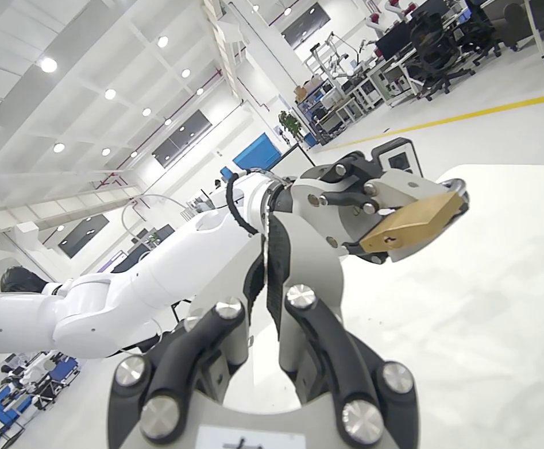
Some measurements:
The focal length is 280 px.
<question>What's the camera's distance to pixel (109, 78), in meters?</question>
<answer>I'd estimate 4.509 m.</answer>
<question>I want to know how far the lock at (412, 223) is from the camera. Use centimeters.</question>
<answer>I'd say 14.3 cm.</answer>
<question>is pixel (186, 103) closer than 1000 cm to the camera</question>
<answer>Yes</answer>
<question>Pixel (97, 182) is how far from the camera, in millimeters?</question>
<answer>Roughly 6398 mm from the viewpoint.</answer>
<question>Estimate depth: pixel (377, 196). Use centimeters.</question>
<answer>Roughly 17.8 cm.</answer>
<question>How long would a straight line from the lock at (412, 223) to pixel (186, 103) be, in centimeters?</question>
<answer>720.1 cm or so.</answer>
